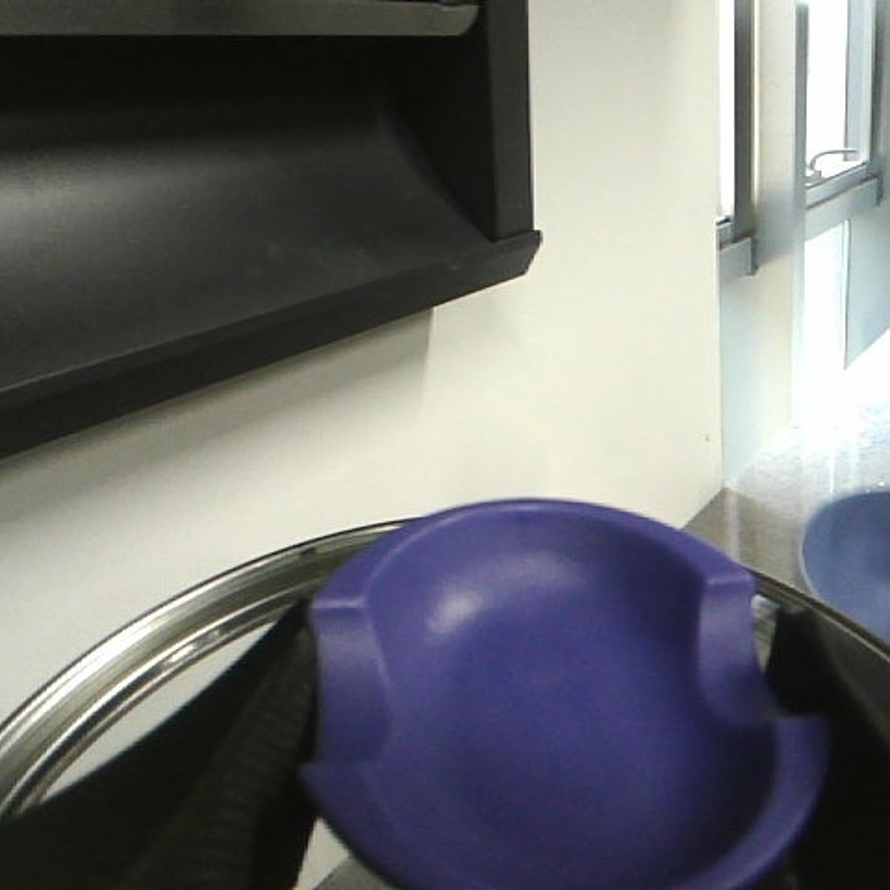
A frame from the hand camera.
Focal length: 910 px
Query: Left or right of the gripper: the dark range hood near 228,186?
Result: Left.
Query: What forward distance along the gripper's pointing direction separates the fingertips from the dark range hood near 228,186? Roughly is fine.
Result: 27cm.
